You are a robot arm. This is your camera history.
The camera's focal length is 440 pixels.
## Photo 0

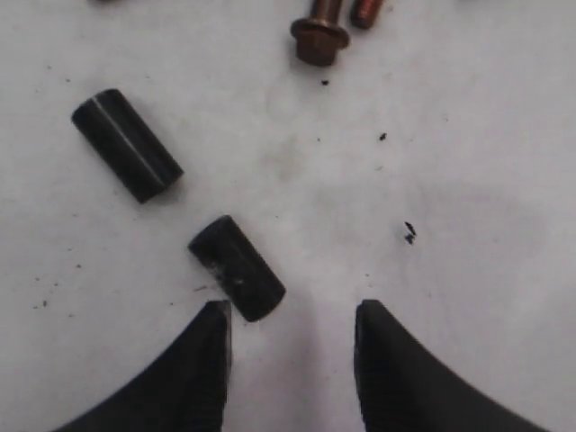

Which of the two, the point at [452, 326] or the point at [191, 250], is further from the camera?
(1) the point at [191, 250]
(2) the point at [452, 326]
2
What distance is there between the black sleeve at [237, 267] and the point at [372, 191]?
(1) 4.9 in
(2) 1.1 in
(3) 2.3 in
3
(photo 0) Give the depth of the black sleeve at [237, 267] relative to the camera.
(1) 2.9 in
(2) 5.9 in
2
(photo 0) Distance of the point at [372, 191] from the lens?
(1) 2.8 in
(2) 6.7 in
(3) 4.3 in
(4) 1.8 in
2
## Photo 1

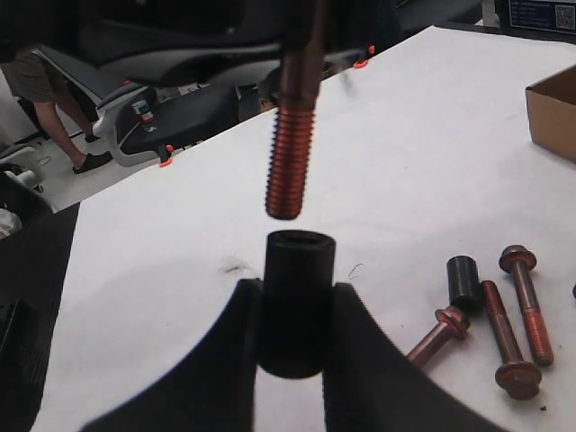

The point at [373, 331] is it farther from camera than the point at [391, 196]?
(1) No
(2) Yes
1
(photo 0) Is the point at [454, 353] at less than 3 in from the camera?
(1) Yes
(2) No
2
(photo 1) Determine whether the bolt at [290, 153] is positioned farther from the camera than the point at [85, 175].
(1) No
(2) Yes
1
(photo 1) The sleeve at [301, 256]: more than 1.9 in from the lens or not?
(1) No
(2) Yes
2
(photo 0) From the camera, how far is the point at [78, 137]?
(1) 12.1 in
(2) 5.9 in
2
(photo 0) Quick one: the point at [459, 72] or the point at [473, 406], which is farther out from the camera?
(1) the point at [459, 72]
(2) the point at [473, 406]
1
